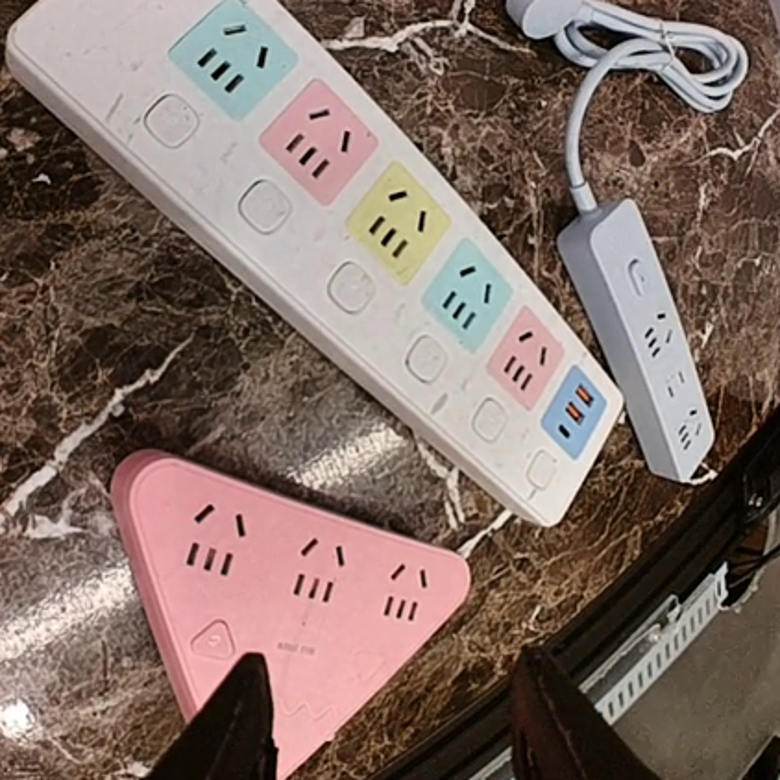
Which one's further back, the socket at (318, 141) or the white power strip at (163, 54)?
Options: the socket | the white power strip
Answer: the socket
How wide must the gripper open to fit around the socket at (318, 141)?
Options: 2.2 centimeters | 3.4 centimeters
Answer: 3.4 centimeters
